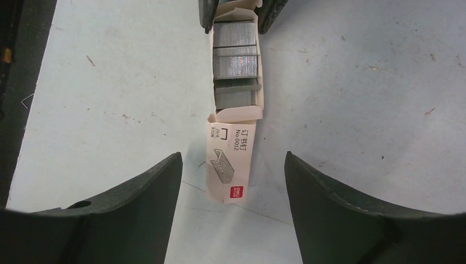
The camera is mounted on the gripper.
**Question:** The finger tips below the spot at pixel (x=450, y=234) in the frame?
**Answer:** No

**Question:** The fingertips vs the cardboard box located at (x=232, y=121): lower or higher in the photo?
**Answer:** Lower

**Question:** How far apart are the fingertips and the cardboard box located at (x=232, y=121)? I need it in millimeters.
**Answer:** About 24 millimeters

